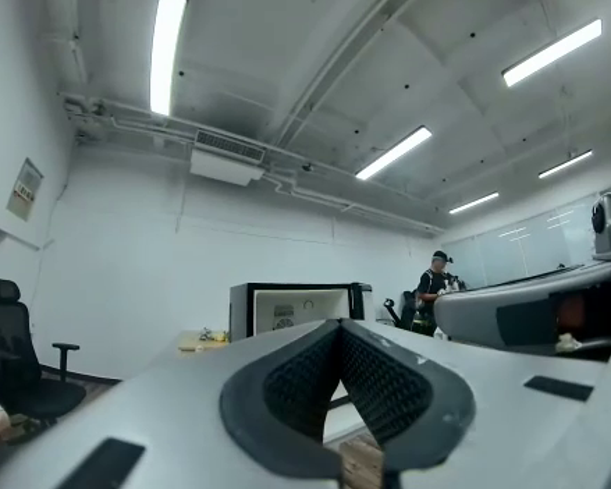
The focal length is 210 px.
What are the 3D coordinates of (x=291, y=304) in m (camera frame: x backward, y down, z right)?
(-0.893, 0.256, -0.061)

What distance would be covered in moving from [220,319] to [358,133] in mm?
3296

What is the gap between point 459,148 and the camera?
3.035 m

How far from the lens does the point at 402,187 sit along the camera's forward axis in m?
4.488

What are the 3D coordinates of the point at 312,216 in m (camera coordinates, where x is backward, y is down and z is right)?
(-3.656, -0.487, 0.117)

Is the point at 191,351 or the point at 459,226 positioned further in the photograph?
the point at 459,226

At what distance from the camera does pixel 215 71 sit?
1751 millimetres

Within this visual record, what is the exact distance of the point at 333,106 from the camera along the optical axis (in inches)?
94.92

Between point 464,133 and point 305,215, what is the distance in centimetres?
314.6

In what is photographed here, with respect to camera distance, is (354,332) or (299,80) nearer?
(354,332)

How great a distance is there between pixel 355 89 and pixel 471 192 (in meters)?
4.516

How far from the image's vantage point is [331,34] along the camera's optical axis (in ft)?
4.458

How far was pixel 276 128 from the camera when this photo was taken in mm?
2619

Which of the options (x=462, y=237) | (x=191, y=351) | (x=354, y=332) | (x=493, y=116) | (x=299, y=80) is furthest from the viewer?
(x=462, y=237)

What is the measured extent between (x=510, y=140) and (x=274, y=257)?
191.93 inches

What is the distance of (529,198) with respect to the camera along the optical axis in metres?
3.259

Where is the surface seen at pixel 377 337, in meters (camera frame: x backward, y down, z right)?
(-0.087, 0.042, 0.031)

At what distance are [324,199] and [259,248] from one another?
1.291 m

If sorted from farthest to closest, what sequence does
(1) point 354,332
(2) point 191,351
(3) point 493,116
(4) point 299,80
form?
(3) point 493,116, (4) point 299,80, (2) point 191,351, (1) point 354,332

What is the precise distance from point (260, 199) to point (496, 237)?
5.437 m

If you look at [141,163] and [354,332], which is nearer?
[354,332]

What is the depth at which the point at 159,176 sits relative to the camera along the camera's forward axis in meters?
2.553

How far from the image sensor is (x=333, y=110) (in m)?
2.483
